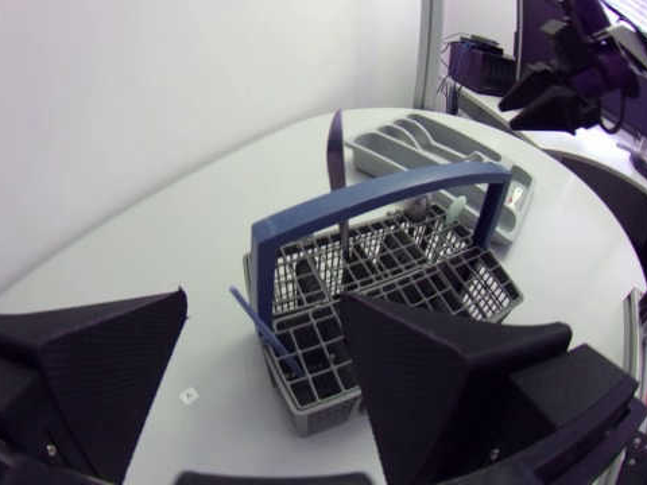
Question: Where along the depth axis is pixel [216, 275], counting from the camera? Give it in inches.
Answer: roughly 15.5 in

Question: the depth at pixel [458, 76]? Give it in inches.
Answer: roughly 46.2 in

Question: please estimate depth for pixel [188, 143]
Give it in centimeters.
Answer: roughly 55.2 cm

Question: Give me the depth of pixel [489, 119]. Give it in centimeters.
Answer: roughly 105.6 cm

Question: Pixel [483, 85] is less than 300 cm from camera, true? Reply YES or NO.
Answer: YES

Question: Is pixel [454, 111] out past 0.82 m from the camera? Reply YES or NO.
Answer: YES

